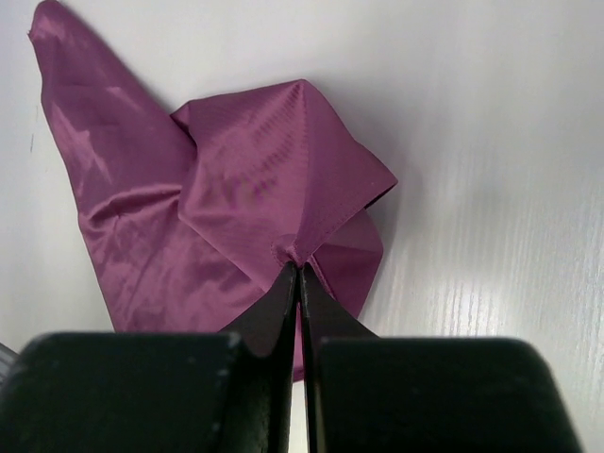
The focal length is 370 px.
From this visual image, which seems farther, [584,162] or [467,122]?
[467,122]

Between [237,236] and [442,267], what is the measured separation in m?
0.154

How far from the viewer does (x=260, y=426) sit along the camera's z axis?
0.186ft

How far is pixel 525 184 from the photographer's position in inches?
8.16

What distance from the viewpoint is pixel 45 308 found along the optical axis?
0.510 m

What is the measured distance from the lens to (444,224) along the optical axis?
232 millimetres

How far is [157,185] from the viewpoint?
13.24 inches

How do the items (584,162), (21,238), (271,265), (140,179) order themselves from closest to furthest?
(584,162) → (271,265) → (140,179) → (21,238)

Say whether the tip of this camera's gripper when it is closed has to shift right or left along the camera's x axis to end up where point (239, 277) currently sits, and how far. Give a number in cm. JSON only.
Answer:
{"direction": "left", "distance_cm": 5.3}

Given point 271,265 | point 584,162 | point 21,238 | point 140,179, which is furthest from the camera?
point 21,238

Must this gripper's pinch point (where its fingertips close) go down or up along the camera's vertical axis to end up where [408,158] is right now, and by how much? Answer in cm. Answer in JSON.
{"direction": "up", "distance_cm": 6.2}

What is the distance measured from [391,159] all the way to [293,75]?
100 mm

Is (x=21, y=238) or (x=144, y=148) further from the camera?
(x=21, y=238)

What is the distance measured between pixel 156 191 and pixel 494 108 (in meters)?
0.279

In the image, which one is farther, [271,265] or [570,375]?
[271,265]

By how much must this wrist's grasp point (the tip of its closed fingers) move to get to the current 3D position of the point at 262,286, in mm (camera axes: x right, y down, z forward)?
(-30, 30, 148)

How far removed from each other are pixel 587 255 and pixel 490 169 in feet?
0.223

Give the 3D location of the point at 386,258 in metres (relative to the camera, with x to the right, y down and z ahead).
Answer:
(0.057, 0.022, 0.253)

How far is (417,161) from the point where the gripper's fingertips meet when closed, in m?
0.129

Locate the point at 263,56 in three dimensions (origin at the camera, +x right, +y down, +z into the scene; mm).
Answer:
(-31, -132, 287)

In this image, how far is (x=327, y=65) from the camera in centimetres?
26.0

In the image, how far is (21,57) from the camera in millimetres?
475

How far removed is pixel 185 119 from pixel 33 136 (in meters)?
0.291

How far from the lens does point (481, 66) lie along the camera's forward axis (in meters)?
0.212

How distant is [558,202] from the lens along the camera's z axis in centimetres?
20.0

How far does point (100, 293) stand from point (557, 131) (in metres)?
0.464

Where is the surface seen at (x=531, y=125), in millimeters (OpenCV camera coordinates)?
(127, -55, 203)
